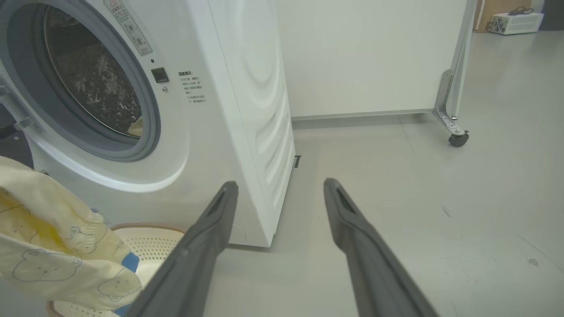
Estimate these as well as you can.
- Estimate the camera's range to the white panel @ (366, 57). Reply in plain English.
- Somewhere near 797 millimetres.
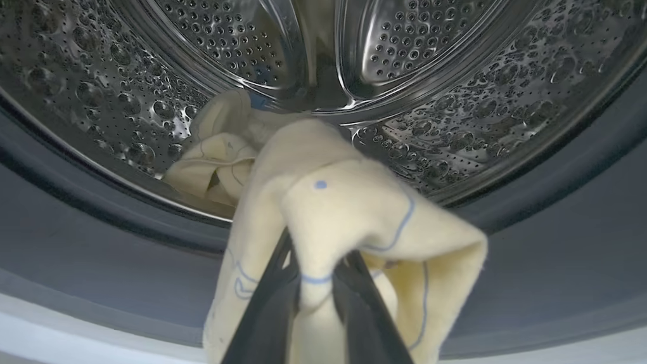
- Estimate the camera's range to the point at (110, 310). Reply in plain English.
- Somewhere near 156 millimetres.
